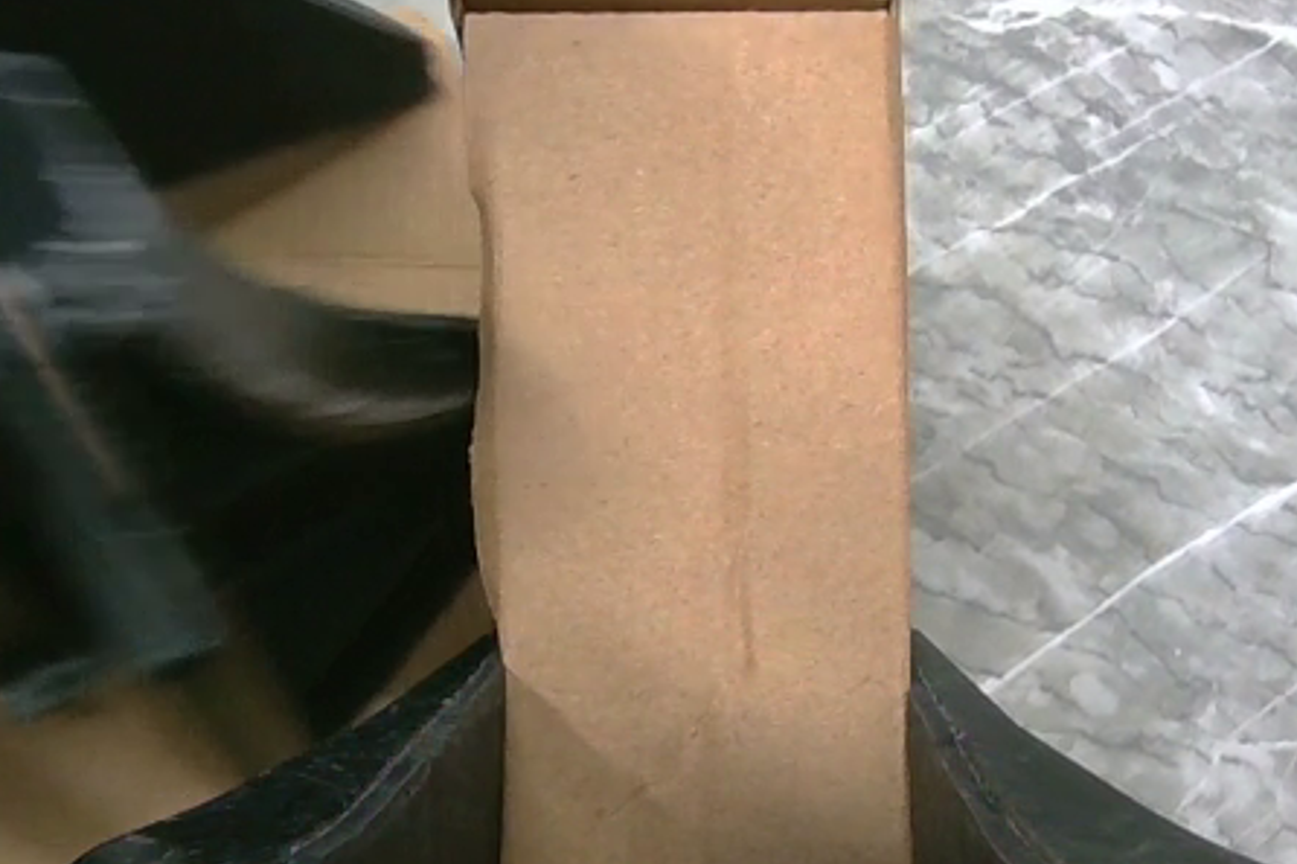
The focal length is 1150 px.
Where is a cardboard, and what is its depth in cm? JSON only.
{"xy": [681, 141], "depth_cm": 12.5}
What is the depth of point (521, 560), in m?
0.124
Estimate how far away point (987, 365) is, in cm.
22.1
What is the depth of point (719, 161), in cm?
12.5
